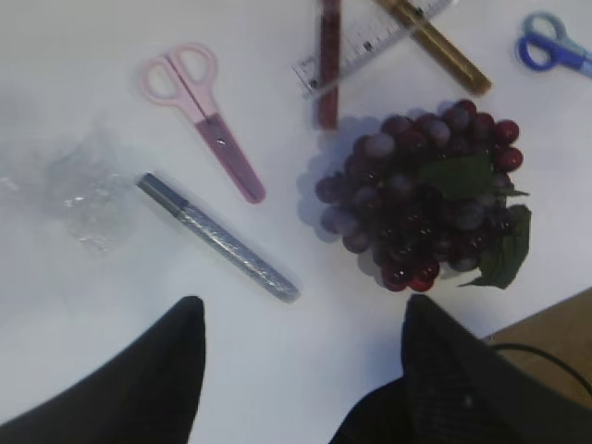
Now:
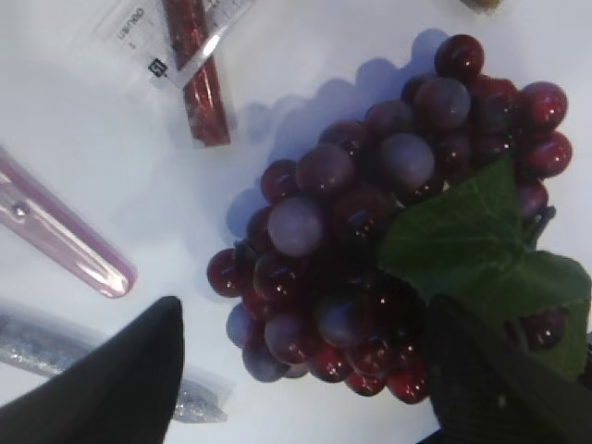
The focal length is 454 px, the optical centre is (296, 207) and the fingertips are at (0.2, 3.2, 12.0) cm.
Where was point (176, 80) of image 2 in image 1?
[320, 91]
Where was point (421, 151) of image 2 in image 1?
[445, 128]
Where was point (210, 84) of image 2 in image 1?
[334, 99]
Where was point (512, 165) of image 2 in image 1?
[490, 161]
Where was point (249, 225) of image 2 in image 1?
[345, 163]
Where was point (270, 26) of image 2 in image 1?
[366, 81]
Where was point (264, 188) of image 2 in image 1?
[354, 146]
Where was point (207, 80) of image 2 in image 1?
[333, 96]
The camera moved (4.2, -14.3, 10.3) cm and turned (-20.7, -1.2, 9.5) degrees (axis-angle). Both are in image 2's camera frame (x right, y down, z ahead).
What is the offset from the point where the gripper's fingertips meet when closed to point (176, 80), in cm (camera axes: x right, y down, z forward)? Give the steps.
Same point in image 1: (320, 91)
Lens distortion: small
Without the rotation = (320, 91) rotated by (20.7, 1.2, -9.5) degrees = (296, -115)
Disparity in y = -115 - 80 = -195 px
Pixels from centre = -115 - 207 = -322 px
Depth = (focal length * move down - pixels from centre * move ahead) / disparity = (454 * (-14.3) - (-322) * 10.3) / (-195) = (-6492.2 - (-3316.6)) / (-195) = -3175.6 / (-195) = 16.3 cm
Right of the camera = (x - centre x) * depth / focal length = (176 - 296) * 16.3 / 454 = -4.3 cm
Down from the camera = (y - centre y) * depth / focal length = (80 - 207) * 16.3 / 454 = -4.6 cm
Offset = (right, down, depth) - fingertips = (-4.3, -4.6, 16.3) - (0.2, 3.2, 12.0) = (-4.5, -7.8, 4.3) cm
Is that point where the fingertips would close? no
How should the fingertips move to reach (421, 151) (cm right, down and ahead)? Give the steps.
Same point in image 1: (445, 128)
Lens distortion: small
Without the rotation = (445, 128) rotated by (20.7, 1.2, -9.5) degrees = (447, -92)
Disparity in y = -92 - 151 = -243 px
Pixels from centre = -92 - 207 = -299 px
Depth = (focal length * move down - pixels from centre * move ahead) / disparity = (454 * (-14.3) - (-299) * 10.3) / (-243) = (-6492.2 - (-3079.7)) / (-243) = -3412.5 / (-243) = 14.0 cm
Right of the camera = (x - centre x) * depth / focal length = (421 - 296) * 14.0 / 454 = 3.9 cm
Down from the camera = (y - centre y) * depth / focal length = (151 - 207) * 14.0 / 454 = -1.7 cm
Offset = (right, down, depth) - fingertips = (3.9, -1.7, 14.0) - (0.2, 3.2, 12.0) = (3.7, -4.9, 2.0) cm
Is that point where the fingertips would close? no
